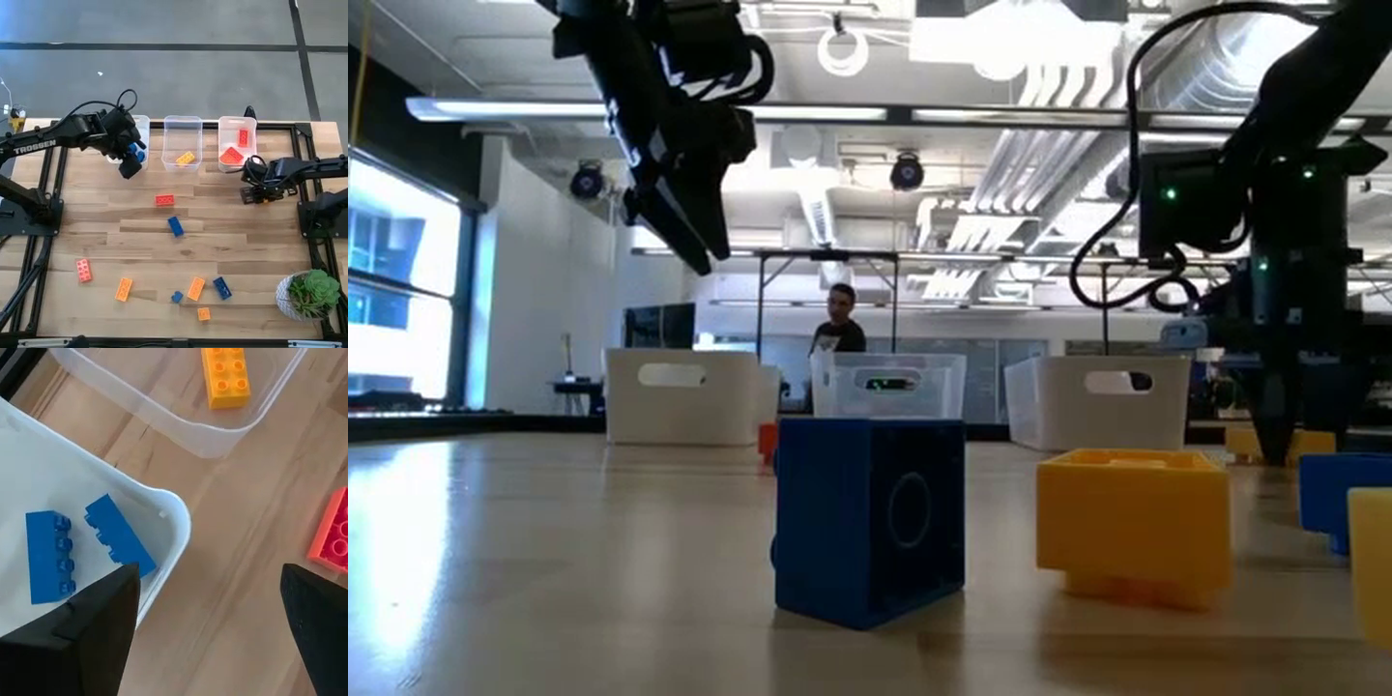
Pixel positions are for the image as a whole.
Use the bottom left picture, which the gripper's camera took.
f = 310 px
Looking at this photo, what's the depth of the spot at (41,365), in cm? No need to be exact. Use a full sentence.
The z-distance from the camera to the spot at (41,365) is 28 centimeters.
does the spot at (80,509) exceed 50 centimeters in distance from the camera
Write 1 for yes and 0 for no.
0
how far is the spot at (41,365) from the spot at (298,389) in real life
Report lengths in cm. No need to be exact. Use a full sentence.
The straight-line distance between the spot at (298,389) and the spot at (41,365) is 23 centimeters.
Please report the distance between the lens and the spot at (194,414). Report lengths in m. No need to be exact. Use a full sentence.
The depth of the spot at (194,414) is 0.27 meters.
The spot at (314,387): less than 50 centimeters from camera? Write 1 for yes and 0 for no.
1
